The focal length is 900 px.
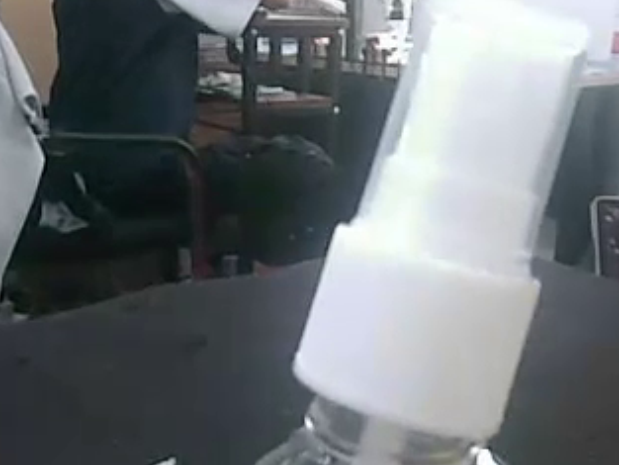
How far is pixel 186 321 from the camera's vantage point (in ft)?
1.355

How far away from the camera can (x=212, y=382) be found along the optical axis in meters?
0.352

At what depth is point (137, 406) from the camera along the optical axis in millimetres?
328

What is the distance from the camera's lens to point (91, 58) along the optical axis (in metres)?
1.602

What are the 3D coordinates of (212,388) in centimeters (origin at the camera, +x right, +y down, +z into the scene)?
(-3.8, 6.1, 34.6)

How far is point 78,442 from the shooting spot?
300 mm

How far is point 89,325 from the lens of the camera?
1.320ft

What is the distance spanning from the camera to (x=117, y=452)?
296 millimetres

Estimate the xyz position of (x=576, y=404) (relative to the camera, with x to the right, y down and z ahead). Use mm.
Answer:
(98, 63, 329)

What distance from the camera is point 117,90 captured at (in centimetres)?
160.1

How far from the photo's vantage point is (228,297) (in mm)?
446
